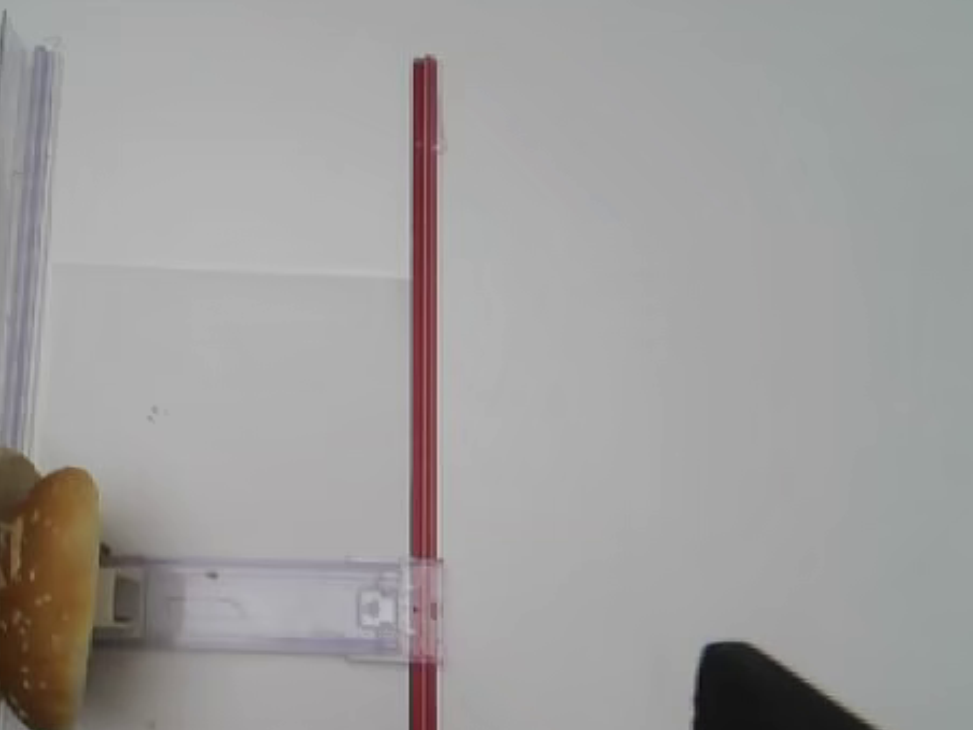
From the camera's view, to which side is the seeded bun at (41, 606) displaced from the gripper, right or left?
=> Left.
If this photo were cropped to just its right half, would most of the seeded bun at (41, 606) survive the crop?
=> No.
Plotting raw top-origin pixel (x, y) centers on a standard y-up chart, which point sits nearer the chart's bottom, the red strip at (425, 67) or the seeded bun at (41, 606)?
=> The red strip.
